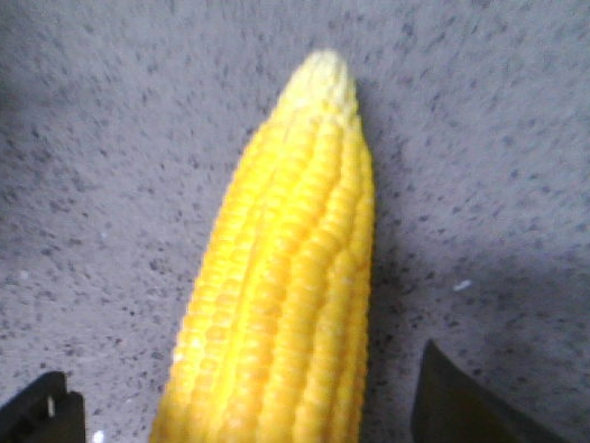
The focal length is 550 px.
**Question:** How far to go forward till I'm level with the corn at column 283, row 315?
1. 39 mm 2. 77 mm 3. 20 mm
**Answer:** 3

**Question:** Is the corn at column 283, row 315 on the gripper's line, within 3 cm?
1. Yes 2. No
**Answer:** 1

